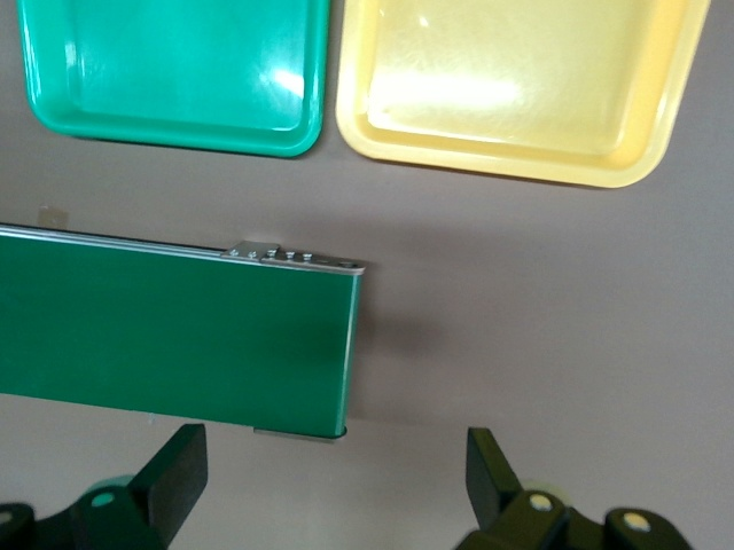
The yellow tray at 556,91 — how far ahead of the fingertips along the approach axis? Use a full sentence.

The forward offset of the yellow tray at 556,91 from the gripper's fingertips along the approach axis is 226 millimeters.

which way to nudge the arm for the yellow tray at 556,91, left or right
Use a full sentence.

With the gripper as reference, the yellow tray at 556,91 sits to the right.

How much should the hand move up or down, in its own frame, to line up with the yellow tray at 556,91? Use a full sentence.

The gripper's vertical error to the yellow tray at 556,91, expressed in its own frame, is 190 millimeters up.

